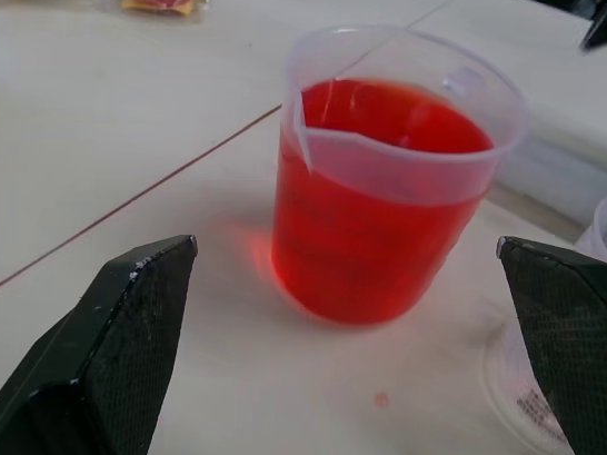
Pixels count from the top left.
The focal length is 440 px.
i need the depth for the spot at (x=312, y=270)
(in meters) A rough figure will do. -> 0.19
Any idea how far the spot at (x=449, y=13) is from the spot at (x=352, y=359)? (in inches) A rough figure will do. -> 18
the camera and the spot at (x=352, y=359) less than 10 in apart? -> Yes
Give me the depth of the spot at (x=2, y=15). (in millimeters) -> 361
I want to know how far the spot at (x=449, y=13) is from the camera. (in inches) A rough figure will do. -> 20
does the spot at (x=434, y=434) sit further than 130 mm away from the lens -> Yes
